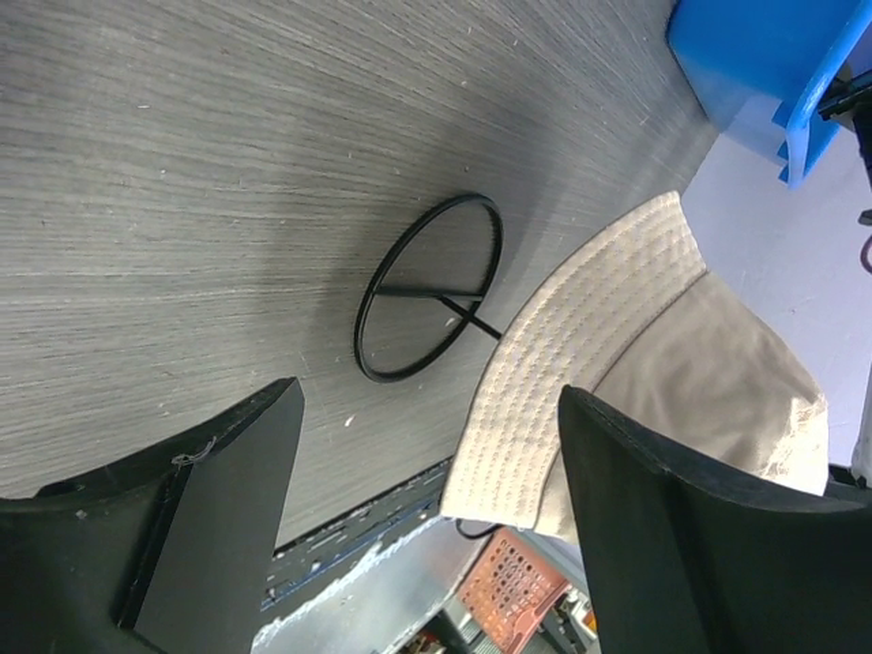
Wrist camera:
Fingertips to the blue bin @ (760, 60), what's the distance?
379 millimetres
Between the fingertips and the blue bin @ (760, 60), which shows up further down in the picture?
The fingertips
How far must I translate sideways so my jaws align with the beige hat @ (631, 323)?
Right 93 millimetres
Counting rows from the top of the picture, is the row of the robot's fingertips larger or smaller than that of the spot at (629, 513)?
Smaller
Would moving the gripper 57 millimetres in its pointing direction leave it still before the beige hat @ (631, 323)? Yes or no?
Yes
